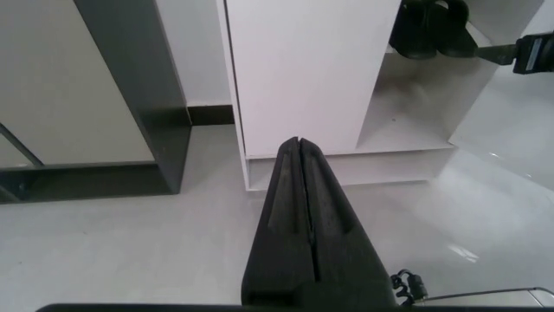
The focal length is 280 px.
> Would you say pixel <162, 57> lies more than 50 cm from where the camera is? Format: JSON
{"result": true}
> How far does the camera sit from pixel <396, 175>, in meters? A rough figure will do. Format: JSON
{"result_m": 0.73}
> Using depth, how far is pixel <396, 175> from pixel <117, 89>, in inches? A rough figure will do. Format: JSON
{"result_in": 26}
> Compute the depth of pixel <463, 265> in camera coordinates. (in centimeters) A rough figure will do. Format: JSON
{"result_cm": 62}
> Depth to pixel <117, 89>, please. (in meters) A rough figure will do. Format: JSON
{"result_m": 0.48}
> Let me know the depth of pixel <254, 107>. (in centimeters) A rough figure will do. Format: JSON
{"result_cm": 53}
